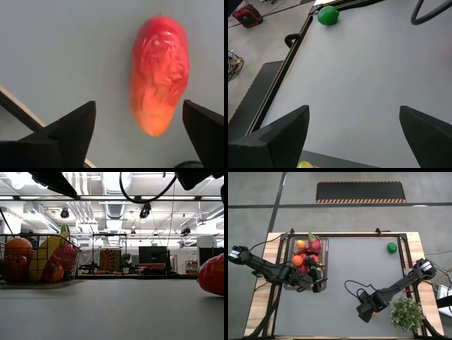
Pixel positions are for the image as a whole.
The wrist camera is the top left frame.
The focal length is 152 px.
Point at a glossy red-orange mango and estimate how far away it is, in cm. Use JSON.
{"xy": [159, 93], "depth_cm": 14.3}
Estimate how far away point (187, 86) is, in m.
0.194
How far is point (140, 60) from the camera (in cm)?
14.2
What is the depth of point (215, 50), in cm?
17.5
